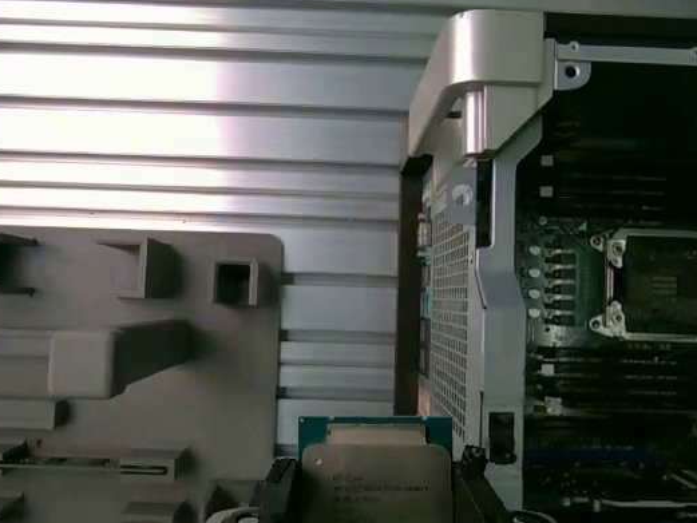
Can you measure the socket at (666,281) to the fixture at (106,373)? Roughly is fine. I get 35 cm.
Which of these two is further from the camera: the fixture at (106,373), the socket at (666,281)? The socket, it's more distant.
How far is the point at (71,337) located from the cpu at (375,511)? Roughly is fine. It comes to 15 cm.
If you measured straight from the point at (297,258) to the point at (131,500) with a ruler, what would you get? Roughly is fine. About 20 cm.
